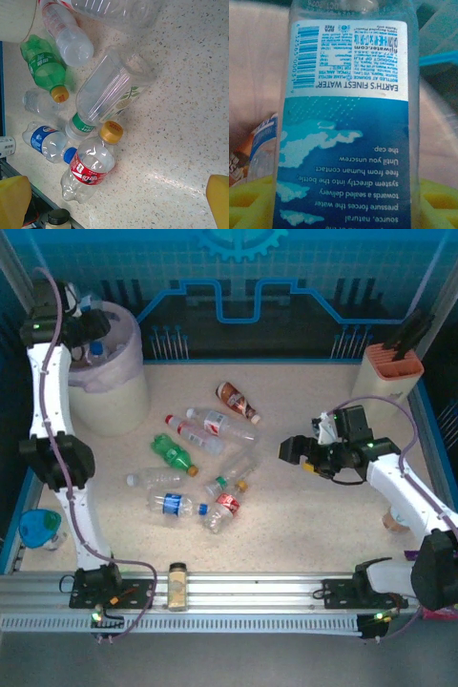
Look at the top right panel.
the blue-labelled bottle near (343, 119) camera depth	5 centimetres
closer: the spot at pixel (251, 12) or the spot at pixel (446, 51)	the spot at pixel (251, 12)
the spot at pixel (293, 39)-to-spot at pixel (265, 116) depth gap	18 centimetres
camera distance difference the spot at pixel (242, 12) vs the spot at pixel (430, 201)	6 centimetres
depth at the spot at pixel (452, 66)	28 centimetres
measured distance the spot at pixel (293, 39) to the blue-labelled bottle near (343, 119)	3 centimetres
